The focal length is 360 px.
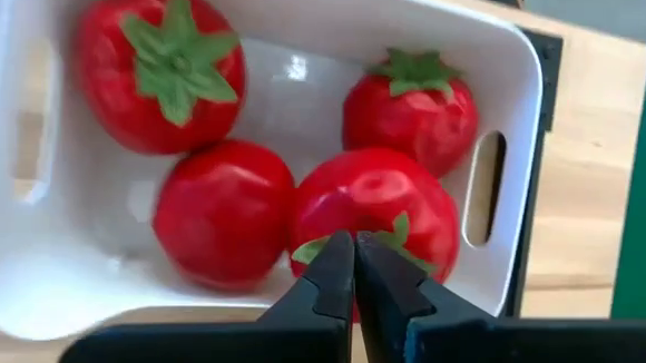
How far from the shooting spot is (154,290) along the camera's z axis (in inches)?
6.34

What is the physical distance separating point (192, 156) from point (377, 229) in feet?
0.29

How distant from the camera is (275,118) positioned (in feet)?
0.66

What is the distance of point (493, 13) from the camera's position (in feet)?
0.75

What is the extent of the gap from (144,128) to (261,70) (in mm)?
76

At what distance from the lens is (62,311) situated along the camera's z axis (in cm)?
13.6

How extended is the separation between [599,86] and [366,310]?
0.925ft

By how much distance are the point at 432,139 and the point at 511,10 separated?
0.13 m

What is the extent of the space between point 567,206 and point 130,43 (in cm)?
29.5

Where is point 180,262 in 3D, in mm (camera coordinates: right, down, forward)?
(-62, 35, 157)

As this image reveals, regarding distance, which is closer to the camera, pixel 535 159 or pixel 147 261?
pixel 147 261

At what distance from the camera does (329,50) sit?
198 mm

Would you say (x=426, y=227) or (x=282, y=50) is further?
(x=282, y=50)

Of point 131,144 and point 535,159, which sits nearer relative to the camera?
point 131,144

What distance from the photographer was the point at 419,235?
143 mm

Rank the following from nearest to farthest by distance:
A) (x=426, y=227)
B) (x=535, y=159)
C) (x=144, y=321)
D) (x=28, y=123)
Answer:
1. (x=426, y=227)
2. (x=28, y=123)
3. (x=144, y=321)
4. (x=535, y=159)

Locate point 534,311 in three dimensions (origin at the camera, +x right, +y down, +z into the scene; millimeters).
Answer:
(153, 94, 259)

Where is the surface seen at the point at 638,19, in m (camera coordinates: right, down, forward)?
(1.273, -0.654, 1.449)

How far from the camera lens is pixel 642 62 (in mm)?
273

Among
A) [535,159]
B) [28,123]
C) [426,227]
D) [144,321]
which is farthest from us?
[535,159]

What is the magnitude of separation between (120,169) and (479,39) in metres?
0.19

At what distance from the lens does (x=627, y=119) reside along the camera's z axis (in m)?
0.28

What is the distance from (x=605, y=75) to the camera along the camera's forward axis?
265 mm
